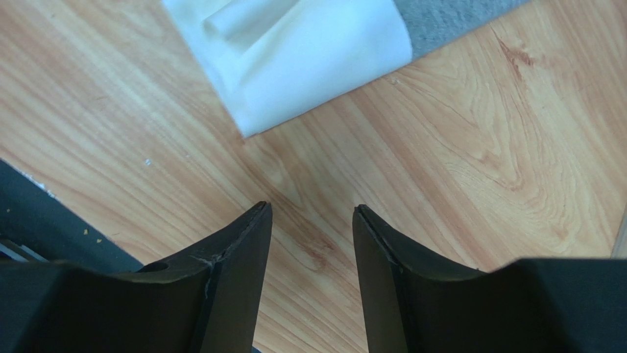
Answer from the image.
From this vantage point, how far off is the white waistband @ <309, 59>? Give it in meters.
0.133 meters
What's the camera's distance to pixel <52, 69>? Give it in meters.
0.124 meters
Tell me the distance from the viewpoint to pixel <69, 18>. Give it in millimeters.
121 millimeters
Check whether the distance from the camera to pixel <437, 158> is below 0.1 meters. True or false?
false
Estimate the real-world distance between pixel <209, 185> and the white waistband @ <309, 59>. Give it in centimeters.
7.1 centimeters
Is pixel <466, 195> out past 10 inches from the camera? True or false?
false
